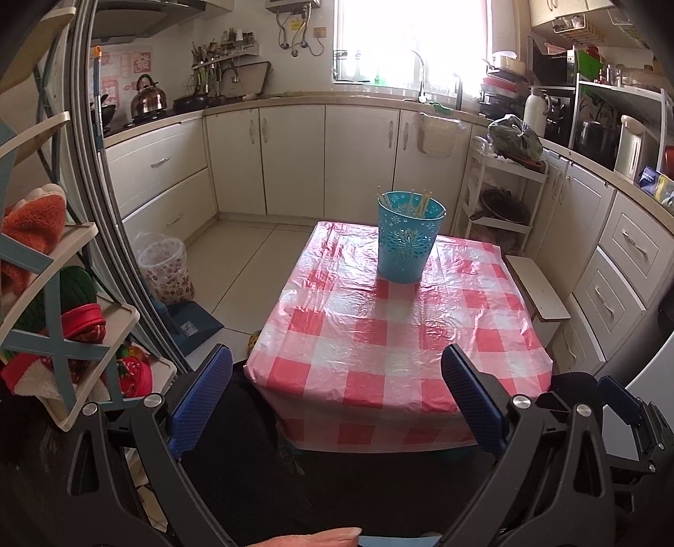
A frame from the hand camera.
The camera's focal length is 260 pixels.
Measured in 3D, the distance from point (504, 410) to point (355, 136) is 1327 mm.
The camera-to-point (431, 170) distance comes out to 1188 mm.
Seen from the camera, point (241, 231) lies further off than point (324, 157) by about 261 mm.
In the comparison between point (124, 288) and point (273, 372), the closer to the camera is point (273, 372).
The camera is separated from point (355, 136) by 1171 mm.
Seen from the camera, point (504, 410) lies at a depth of 62 mm.
